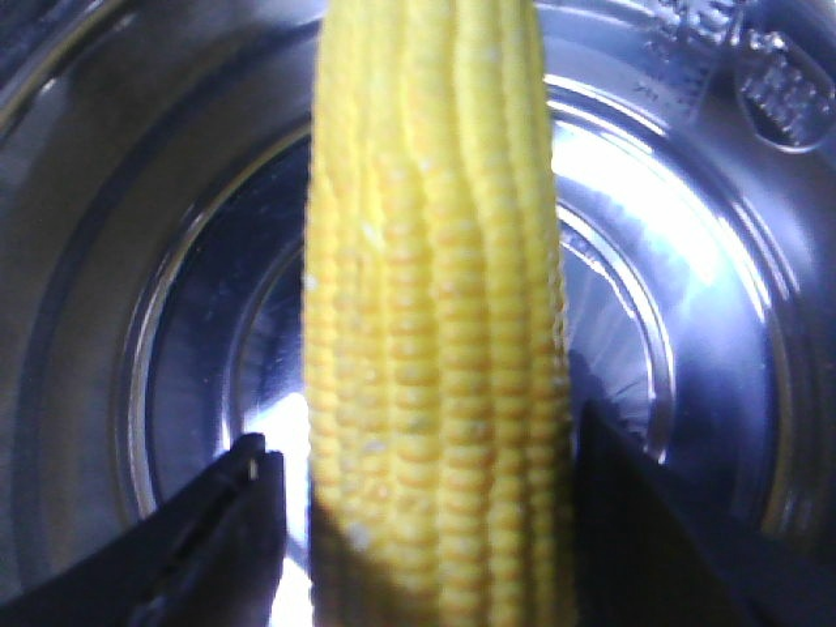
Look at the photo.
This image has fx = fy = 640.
### What's the hand-relative offset to the yellow corn? Give it in centimeters. Count right and down and forward as positive.
(0.1, -2.7, -1.0)

